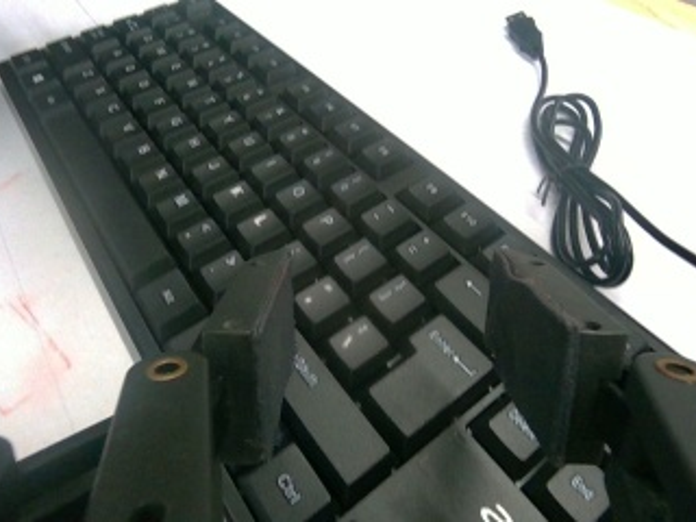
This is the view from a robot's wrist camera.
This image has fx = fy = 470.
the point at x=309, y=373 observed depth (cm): 13.4
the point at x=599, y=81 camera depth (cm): 26.5
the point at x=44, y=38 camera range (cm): 29.9
